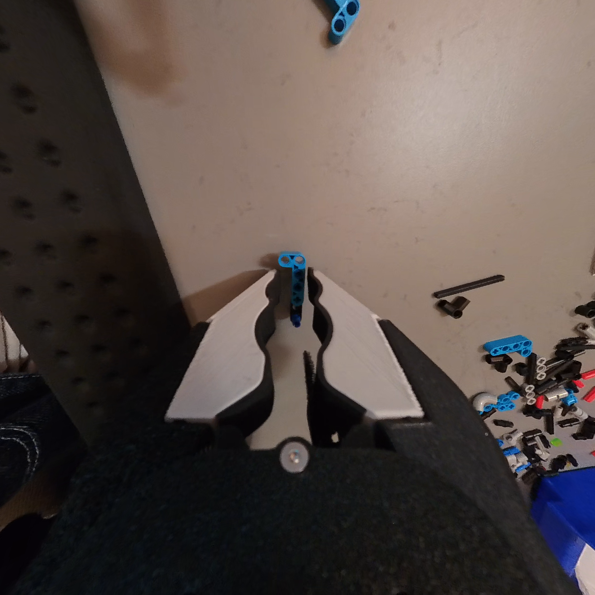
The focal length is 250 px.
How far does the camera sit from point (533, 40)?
12.8cm

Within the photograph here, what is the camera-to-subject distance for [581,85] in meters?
0.137

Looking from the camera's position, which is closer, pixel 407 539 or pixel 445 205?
pixel 407 539

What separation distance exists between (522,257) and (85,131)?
0.267m

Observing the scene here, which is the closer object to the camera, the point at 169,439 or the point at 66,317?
the point at 169,439

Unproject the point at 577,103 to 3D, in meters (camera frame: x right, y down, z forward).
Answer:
(0.157, -0.109, 0.140)

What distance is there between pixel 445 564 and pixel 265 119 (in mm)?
173

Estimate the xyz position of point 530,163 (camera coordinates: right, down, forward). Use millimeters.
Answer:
(140, -81, 150)

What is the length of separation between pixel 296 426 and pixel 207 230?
0.580 feet

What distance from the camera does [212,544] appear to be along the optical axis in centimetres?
4.1

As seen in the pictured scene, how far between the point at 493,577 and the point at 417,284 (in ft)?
0.519

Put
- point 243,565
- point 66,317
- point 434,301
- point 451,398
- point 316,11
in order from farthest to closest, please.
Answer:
point 434,301, point 66,317, point 316,11, point 451,398, point 243,565

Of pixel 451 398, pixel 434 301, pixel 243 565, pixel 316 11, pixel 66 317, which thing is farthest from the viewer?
pixel 434 301

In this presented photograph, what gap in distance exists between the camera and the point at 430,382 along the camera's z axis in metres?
0.071

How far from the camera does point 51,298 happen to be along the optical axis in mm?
144

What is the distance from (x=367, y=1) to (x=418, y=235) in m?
0.120

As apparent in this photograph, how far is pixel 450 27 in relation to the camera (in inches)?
4.91

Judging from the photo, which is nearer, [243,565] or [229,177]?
[243,565]

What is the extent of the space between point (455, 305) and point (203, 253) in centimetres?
17.8

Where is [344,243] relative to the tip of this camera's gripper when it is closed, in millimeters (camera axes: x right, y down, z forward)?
(32, -20, 10)

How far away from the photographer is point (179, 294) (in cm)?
16.9

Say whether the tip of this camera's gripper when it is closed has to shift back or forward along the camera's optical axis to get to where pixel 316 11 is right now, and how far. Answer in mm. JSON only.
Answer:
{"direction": "back", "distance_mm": 32}

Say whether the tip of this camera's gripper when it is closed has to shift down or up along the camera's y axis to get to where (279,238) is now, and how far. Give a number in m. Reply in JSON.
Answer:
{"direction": "up", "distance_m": 0.023}

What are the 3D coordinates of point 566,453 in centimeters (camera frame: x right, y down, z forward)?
(27.1, 15.7, 25.2)

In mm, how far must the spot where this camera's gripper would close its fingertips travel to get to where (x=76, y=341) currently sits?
142

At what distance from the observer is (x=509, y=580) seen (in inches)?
1.47

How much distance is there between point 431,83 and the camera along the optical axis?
13.3 cm
